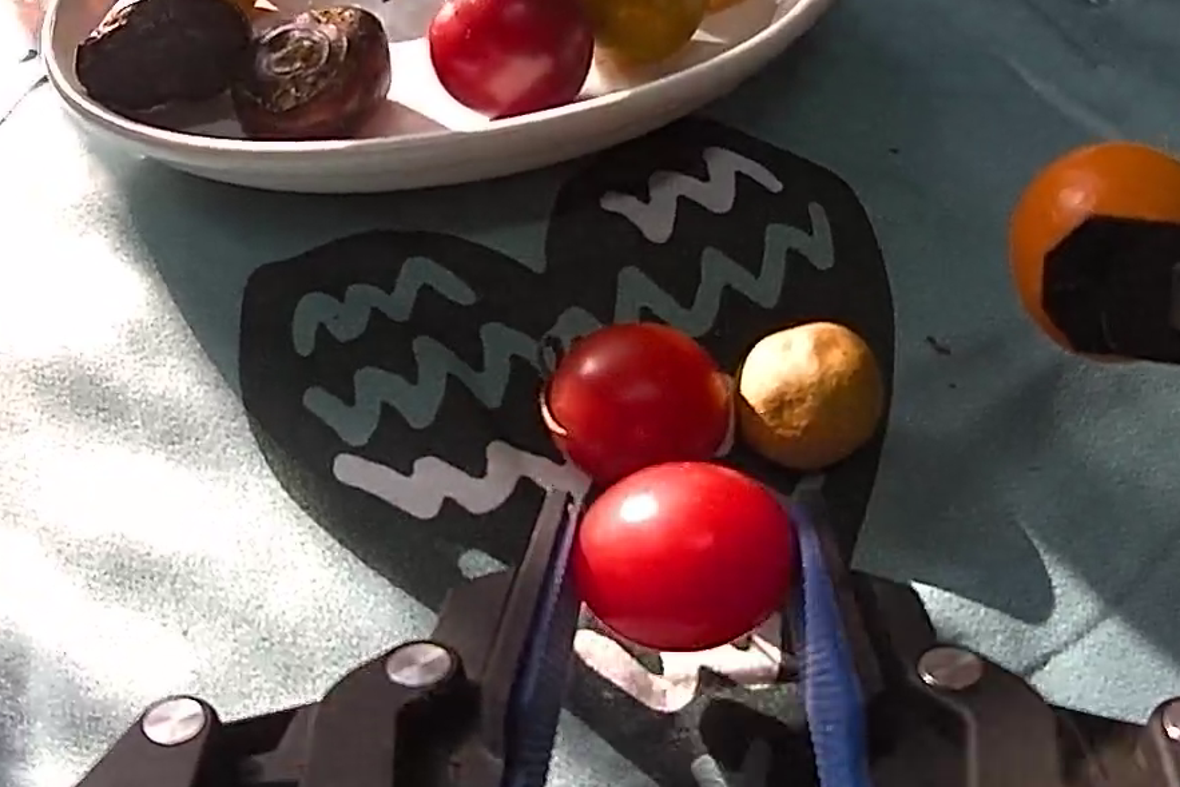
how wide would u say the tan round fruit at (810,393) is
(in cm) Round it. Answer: Approximately 3 cm
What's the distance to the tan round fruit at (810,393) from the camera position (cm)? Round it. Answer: Approximately 14 cm
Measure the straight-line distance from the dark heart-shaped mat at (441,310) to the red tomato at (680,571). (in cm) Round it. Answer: Approximately 9 cm
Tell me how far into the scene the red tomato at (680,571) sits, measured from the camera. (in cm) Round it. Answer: Approximately 10 cm
